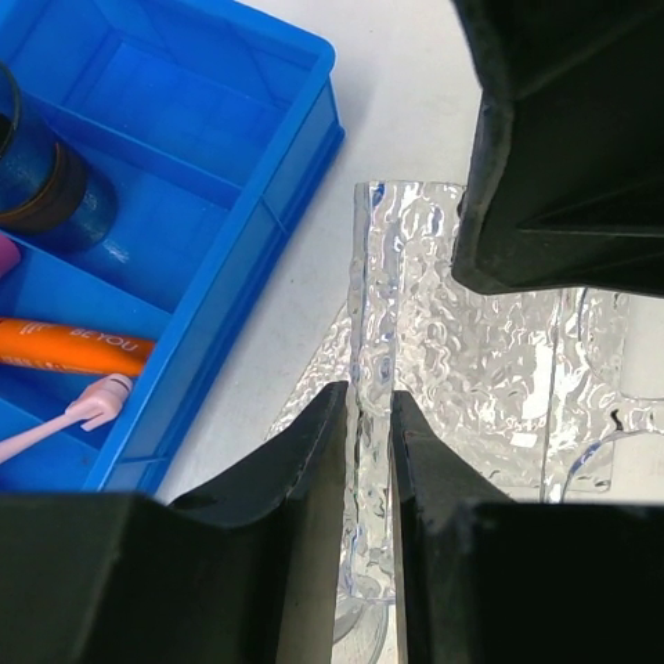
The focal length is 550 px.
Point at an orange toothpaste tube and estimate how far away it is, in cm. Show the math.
Position in the image: (17, 342)
Endpoints: (52, 369), (58, 325)
Size in the image = sqrt((58 - 52)^2 + (369 - 325)^2) = 44 px
True size: about 2.7 cm
Distance = focal length * true size / size in the image = 550 * 2.7 / 44 = 33.8 cm
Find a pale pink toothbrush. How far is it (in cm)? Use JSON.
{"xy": [100, 404], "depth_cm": 25.5}
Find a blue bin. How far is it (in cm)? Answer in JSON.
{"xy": [198, 103], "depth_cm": 38.6}
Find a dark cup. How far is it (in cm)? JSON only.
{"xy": [17, 176], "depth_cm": 28.2}
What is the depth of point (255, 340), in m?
0.358
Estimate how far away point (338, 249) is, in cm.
36.7
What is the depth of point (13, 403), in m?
0.298
